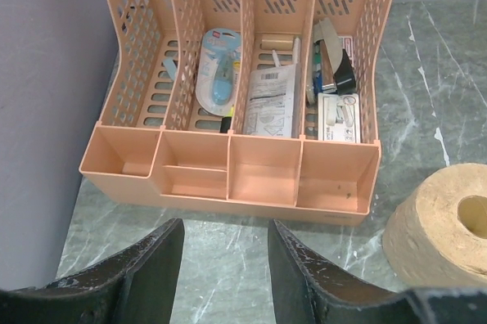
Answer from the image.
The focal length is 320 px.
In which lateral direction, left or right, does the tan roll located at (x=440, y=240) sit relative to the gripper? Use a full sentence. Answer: To reach the tan roll located at (x=440, y=240), the hand has to go right.
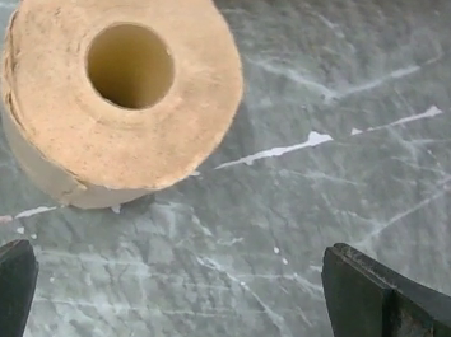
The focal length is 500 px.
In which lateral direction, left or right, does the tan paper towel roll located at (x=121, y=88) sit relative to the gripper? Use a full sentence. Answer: To reach the tan paper towel roll located at (x=121, y=88), the hand has to go left.
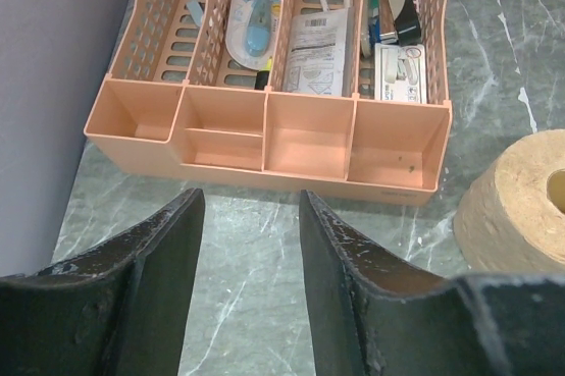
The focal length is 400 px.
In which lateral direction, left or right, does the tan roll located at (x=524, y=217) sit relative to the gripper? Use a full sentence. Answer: To reach the tan roll located at (x=524, y=217), the hand has to go right.
